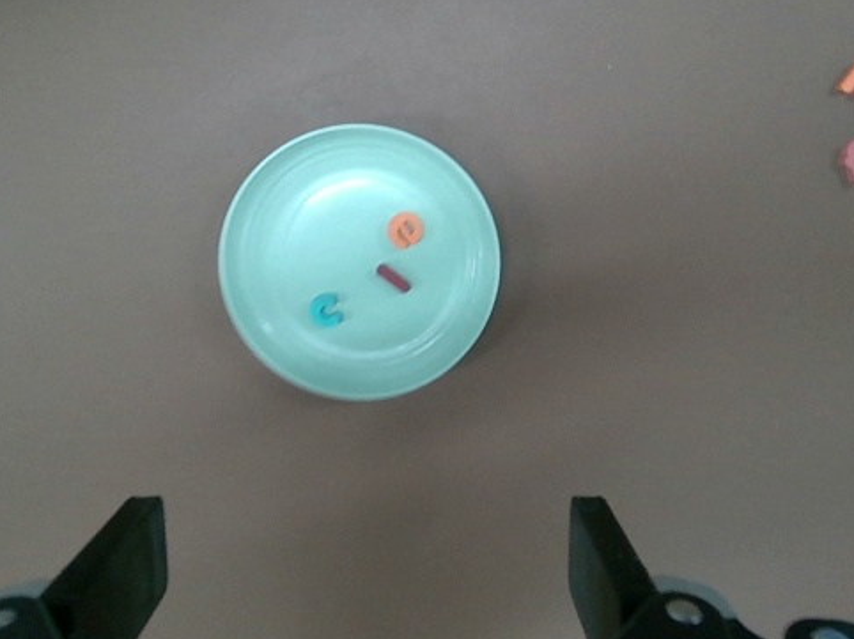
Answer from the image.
how far is the green plate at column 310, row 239 in front of gripper along the direction its pointing

34.2 cm

How far do the fingertips need to slide left or right to match up with the green plate?

left by 6.5 cm

